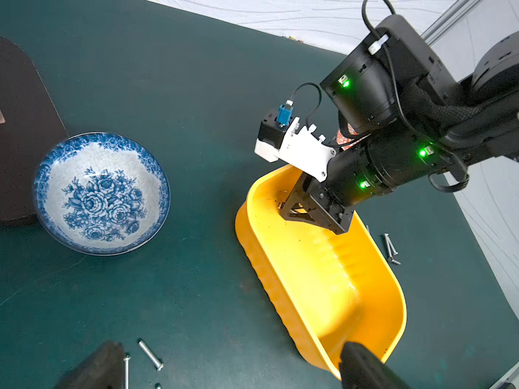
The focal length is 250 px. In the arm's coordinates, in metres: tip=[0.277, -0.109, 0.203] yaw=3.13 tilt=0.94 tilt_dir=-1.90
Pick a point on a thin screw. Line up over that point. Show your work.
Thin screw: pixel (140, 342)
Where the gripper would land: (158, 341)
Gap right in the picture ≈ -0.018 m
Gap up in the picture ≈ -0.001 m
Picture right, in the arm's axes = (cos(yaw), sin(yaw)) = (cos(3.13), sin(3.13)) = (-1.000, 0.012)
Picture up, in the arm's axes = (-sin(yaw), cos(yaw)) = (-0.012, -1.000)
Move = gap right × picture right + gap up × picture up = -0.018 × (-1.000, 0.012) + (-0.001) × (-0.012, -1.000) = (0.018, 0.001) m
New position = tip + move = (0.277, -0.109) + (0.018, 0.001) = (0.295, -0.108) m
Length of the move = √(0.018² + 0.001²) = 0.018 m
Already lined up (within 0.02 m)? 0.018 < 0.02, so yes
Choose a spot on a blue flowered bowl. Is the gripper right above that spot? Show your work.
Blue flowered bowl: pixel (101, 188)
Where the gripper would land: (158, 341)
Gap right in the picture ≈ -0.080 m
Gap up in the picture ≈ 0.143 m
Picture right, in the arm's axes = (cos(yaw), sin(yaw)) = (cos(3.13), sin(3.13)) = (-1.000, 0.012)
Picture up, in the arm's axes = (-sin(yaw), cos(yaw)) = (-0.012, -1.000)
Move = gap right × picture right + gap up × picture up = -0.080 × (-1.000, 0.012) + 0.143 × (-0.012, -1.000) = (0.078, -0.144) m
New position = tip + move = (0.277, -0.109) + (0.078, -0.144) = (0.355, -0.253) m
Length of the move = √(0.078² + (-0.144)²) = 0.164 m
Lined up (within 0.02 m)? 0.164 ≥ 0.02, so no
